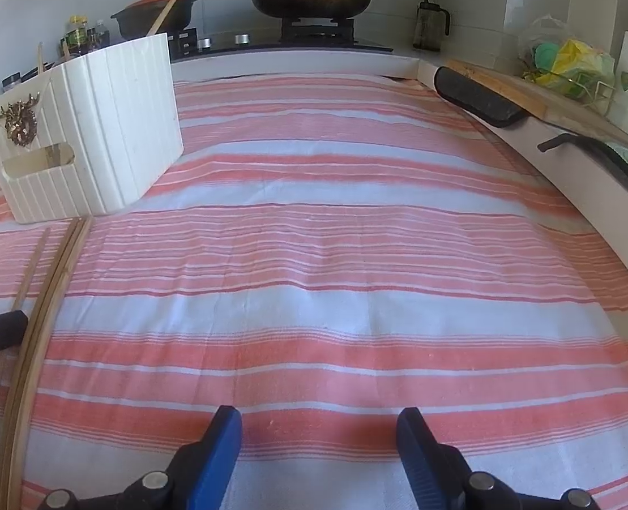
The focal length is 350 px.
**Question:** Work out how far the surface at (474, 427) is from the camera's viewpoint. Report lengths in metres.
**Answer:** Looks like 0.112 m.

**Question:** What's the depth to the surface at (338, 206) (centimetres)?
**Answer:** It's about 22.6 cm away.

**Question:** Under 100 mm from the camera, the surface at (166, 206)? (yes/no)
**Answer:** no

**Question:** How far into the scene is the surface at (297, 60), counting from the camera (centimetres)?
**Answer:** It's 60.4 cm away.

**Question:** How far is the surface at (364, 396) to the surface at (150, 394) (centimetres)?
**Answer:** Looks like 8.7 cm.

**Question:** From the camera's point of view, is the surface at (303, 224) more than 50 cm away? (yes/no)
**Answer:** no

